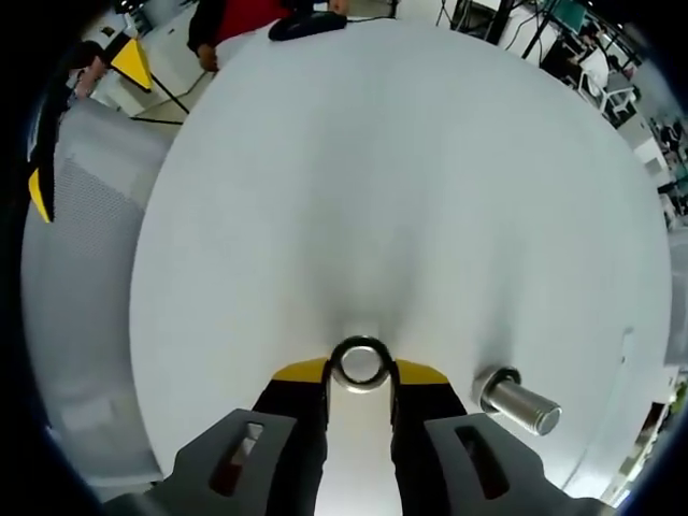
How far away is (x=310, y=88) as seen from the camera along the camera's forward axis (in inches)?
6.42

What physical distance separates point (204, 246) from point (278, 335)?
86 millimetres

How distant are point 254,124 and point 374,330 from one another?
190mm

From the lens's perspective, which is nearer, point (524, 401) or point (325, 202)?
point (524, 401)

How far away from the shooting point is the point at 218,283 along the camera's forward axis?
13.7 cm

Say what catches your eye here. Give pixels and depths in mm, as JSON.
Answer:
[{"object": "washer", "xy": [360, 342], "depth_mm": 122}]

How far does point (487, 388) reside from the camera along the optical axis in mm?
111

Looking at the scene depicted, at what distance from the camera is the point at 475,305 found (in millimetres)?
130

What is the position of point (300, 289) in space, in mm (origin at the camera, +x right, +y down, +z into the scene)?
(-31, 16, 135)

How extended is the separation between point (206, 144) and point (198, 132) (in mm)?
30

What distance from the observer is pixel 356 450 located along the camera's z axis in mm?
116

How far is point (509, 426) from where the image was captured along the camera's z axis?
0.367 ft

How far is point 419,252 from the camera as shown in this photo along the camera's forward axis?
0.136 metres

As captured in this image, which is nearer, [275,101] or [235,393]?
[235,393]

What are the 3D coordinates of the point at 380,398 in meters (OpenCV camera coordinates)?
(0.017, 0.084, 0.123)

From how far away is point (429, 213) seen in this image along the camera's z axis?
14.0 cm

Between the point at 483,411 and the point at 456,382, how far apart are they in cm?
3.3

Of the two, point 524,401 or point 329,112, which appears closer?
point 524,401
